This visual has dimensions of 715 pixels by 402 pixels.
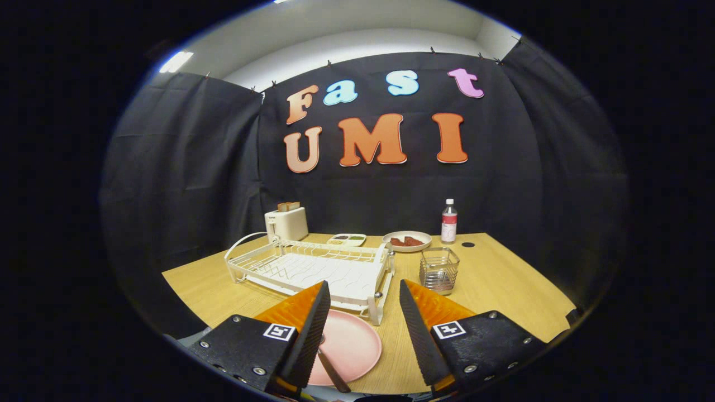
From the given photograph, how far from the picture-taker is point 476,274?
383mm

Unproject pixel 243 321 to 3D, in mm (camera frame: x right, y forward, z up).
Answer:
(-64, 63, -70)

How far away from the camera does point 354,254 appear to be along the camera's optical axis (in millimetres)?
565

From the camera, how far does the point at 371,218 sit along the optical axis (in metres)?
0.905

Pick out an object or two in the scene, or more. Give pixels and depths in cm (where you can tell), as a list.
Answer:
- white dish rack (313, 267): 48.0 cm
- cream toaster (286, 222): 67.2 cm
- bottle (448, 221): 63.0 cm
- spoon (333, 371)
- small divided dish (347, 239): 74.7 cm
- wooden table (503, 290): 28.0 cm

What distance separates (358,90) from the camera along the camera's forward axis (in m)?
0.804

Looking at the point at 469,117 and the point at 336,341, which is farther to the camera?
the point at 469,117

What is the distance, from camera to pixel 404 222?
862mm

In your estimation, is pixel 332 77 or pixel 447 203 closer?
pixel 447 203

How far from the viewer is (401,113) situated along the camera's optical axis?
0.770m

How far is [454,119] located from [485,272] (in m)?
0.769

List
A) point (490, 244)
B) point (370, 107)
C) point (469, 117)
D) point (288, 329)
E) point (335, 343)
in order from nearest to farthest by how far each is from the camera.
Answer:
point (288, 329) < point (335, 343) < point (490, 244) < point (469, 117) < point (370, 107)

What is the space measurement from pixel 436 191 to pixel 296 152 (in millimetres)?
795

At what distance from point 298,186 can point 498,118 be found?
46.84 inches

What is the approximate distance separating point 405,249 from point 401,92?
85.5cm

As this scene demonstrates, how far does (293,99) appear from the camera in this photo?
0.921m

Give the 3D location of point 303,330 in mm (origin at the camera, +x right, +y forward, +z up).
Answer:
(-32, 72, -74)

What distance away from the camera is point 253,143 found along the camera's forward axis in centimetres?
99.0
